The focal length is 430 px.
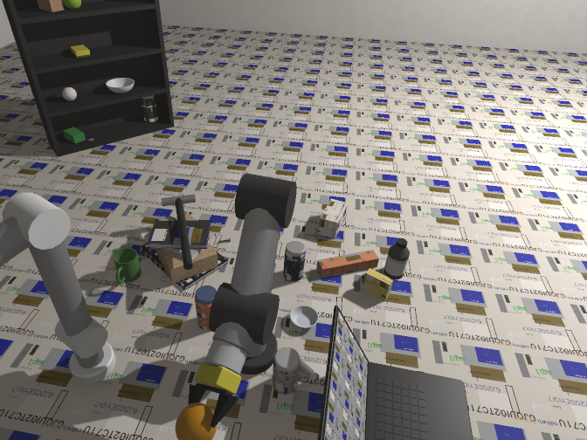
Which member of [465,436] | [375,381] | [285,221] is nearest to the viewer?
[285,221]

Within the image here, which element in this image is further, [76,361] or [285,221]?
[76,361]

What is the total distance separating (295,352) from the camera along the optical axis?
97.0 centimetres

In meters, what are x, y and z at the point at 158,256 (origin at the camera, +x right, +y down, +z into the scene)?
(-0.429, 0.115, 1.326)

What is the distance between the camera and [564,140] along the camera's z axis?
7.070 feet

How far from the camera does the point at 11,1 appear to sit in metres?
1.419

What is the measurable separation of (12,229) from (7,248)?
1.32 inches

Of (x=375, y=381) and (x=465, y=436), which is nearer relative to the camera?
(x=465, y=436)

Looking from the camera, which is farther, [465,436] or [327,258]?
[327,258]

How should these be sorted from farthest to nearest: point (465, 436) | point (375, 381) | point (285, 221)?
1. point (375, 381)
2. point (465, 436)
3. point (285, 221)

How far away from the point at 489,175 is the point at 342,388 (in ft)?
4.350

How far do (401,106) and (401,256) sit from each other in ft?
4.490

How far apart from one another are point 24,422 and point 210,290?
1.631 ft

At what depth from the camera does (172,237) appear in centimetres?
127.0

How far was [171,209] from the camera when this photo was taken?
154.3 cm

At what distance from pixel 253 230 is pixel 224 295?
14.4 centimetres

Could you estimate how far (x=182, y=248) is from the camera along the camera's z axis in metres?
1.203

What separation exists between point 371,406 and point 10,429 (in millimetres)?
800

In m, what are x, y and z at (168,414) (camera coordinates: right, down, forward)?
(-0.283, 0.439, 0.943)

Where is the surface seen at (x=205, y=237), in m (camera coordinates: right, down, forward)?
(-0.268, 0.052, 1.279)

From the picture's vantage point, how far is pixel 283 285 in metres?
1.280

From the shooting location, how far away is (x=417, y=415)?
97.5cm

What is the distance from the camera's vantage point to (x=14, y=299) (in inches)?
45.94
